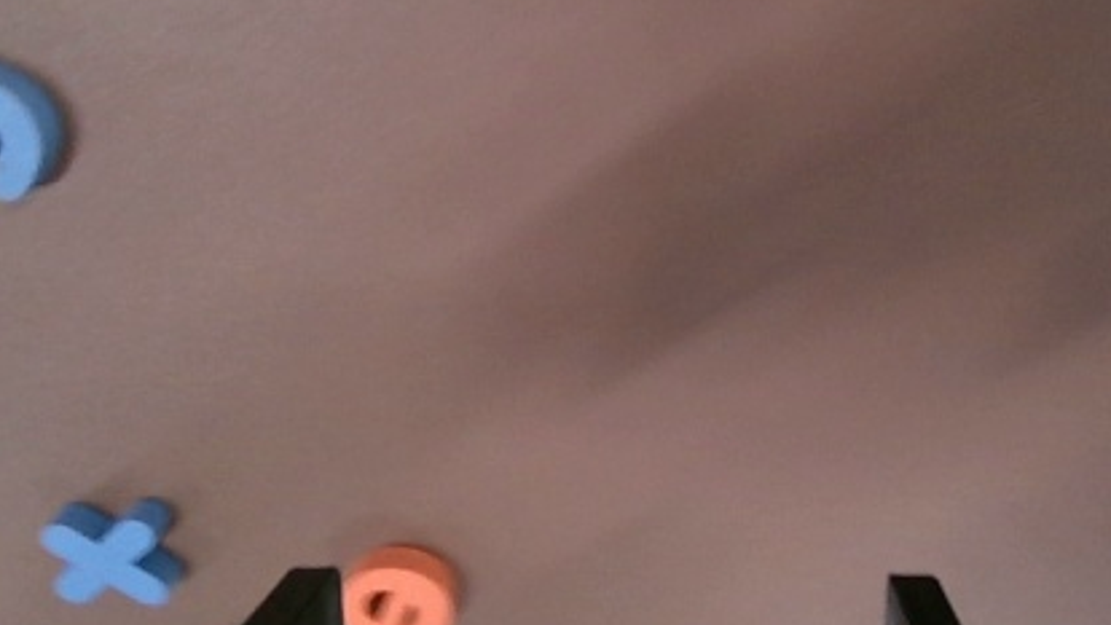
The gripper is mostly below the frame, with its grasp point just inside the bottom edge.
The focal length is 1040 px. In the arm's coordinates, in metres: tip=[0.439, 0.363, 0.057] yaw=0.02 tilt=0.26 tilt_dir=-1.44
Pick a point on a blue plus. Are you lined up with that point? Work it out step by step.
Blue plus: at (108, 553)
Spot straight below the gripper: (628, 385)
Error right in the picture ≈ -0.117 m
Error up in the picture ≈ -0.036 m
Picture right, in the arm's axes = (cos(yaw), sin(yaw)) = (cos(0.02), sin(0.02)) = (1.000, 0.020)
Picture up, in the arm's axes = (-sin(yaw), cos(yaw)) = (-0.020, 1.000)
Move = error right * picture right + error up * picture up = -0.117 * (1.000, 0.020) + (-0.036) * (-0.020, 1.000) = (-0.116, -0.038) m
Target = tip + move = (0.439, 0.363) + (-0.116, -0.038) = (0.323, 0.325) m
Length of the move = sqrt((-0.116)^2 + (-0.038)^2) = 0.122 m
Lined up (within 0.02 m)? 0.122 >= 0.02, so no
